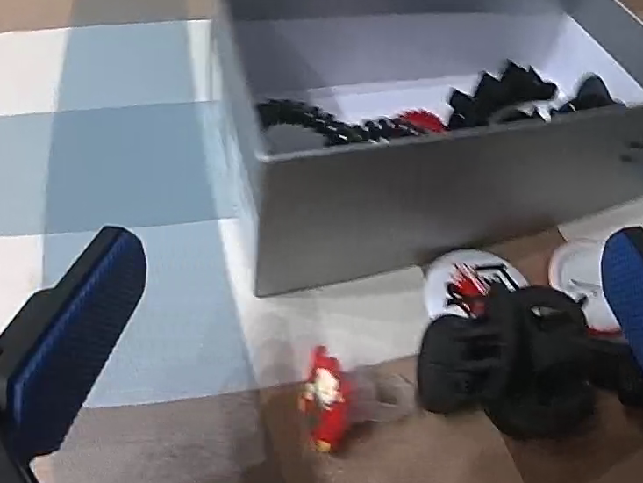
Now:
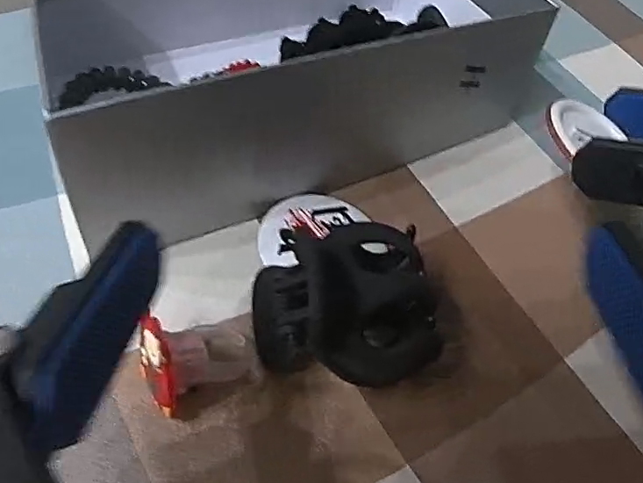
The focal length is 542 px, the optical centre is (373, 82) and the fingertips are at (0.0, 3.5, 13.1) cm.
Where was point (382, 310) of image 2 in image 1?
[550, 369]
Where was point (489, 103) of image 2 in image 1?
[638, 175]
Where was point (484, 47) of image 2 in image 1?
out of view
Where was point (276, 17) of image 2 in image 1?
[437, 64]
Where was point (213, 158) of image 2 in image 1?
[391, 208]
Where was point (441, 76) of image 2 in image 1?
[605, 150]
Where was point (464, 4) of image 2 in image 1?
[623, 78]
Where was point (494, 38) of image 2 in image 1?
out of view
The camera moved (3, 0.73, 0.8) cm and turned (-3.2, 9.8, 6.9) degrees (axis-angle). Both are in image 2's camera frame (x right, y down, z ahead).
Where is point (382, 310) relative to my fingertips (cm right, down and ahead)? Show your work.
Match in image 1: (550, 369)
Lens distortion: too large to triangulate
Estimated depth ≈ 12.9 cm
Right of the camera ≈ 0.2 cm
Down from the camera ≈ 5.8 cm
Offset = (right, down, depth) − fingertips = (0.2, 5.8, 12.9) − (0.0, 3.5, 13.1) = (0.2, 2.3, -0.2) cm
Between the fingers? no
